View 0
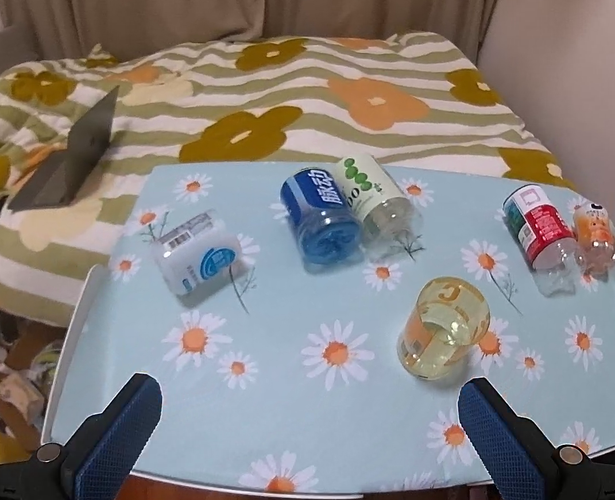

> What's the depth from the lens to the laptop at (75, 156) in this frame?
Approx. 66.5 centimeters
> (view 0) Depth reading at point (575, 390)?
Approx. 26.8 centimeters
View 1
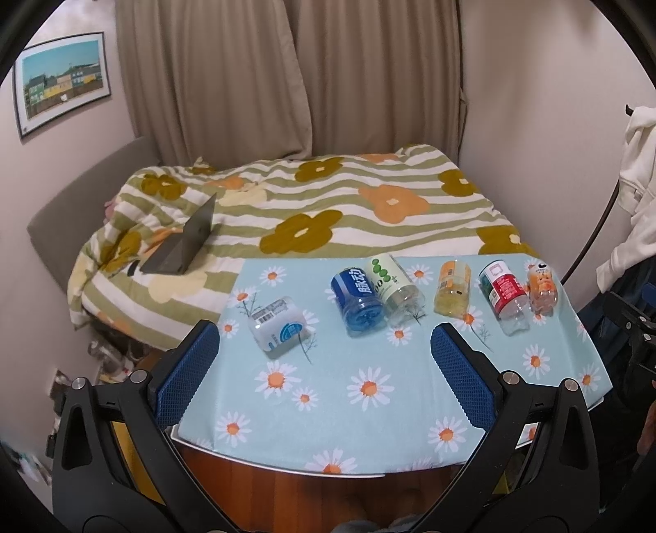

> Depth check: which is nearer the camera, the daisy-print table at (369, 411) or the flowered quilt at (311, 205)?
The daisy-print table
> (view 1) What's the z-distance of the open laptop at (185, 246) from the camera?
Approx. 74.1 centimeters
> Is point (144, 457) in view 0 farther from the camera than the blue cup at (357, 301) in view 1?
Nope
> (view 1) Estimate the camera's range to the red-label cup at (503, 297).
Approx. 33.9 centimeters
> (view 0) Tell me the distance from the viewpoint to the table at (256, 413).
Approx. 27.1 centimeters
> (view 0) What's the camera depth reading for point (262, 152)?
Approx. 75.4 centimeters
